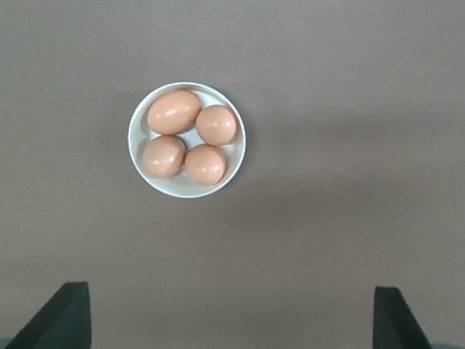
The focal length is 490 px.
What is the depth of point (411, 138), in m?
0.535
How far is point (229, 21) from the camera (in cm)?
51.8
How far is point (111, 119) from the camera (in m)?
0.533
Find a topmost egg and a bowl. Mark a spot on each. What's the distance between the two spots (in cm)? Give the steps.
Topmost egg: at (171, 115), depth ~ 49.2 cm
Bowl: at (180, 187), depth ~ 50.2 cm
Offset in the image plane ~ 7.4 cm
Depth offset = 50.2 - 49.2 = 1.0 cm
Total distance = sqrt(offset in the image plane**2 + depth offset**2) = sqrt(7.4**2 + 1.0**2) = 7.5 cm
